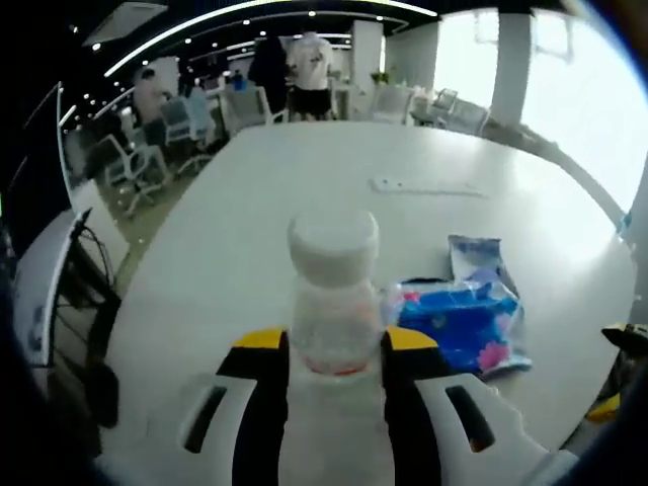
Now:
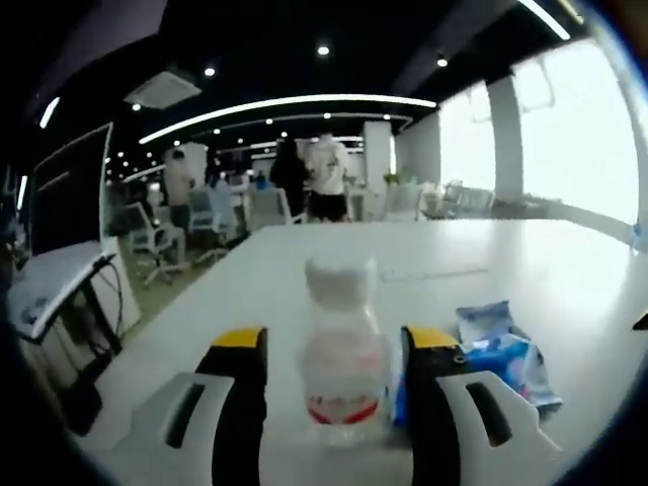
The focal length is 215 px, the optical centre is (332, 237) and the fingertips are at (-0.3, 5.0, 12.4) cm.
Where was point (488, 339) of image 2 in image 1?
[479, 281]
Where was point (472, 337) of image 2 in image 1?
[463, 271]
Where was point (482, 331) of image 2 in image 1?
[473, 266]
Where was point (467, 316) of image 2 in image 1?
[459, 246]
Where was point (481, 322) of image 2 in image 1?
[472, 256]
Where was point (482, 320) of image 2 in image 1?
[473, 254]
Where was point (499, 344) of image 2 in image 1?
[489, 290]
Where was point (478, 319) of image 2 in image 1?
[469, 251]
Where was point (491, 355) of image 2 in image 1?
[480, 305]
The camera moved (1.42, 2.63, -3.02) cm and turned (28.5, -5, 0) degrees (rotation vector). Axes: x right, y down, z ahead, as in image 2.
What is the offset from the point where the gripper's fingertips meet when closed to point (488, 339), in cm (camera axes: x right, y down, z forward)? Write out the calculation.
In image 1: (479, 281)
Lens distortion: too large to triangulate
Depth by eye ~ 20.2 cm
Right of the camera ~ 20.5 cm
Down from the camera ~ 13.4 cm
Offset = (right, down, depth) - fingertips = (20.5, 13.4, 20.2) - (-0.3, 5.0, 12.4) = (20.8, 8.4, 7.8) cm
Would the fingertips close on that exact spot? no
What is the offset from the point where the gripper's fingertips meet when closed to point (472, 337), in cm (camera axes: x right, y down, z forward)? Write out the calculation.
In image 1: (463, 271)
Lens distortion: too large to triangulate
Depth by eye ~ 21.8 cm
Right of the camera ~ 18.6 cm
Down from the camera ~ 13.3 cm
Offset = (right, down, depth) - fingertips = (18.6, 13.3, 21.8) - (-0.3, 5.0, 12.4) = (18.9, 8.3, 9.4) cm
Would the fingertips close on that exact spot? no
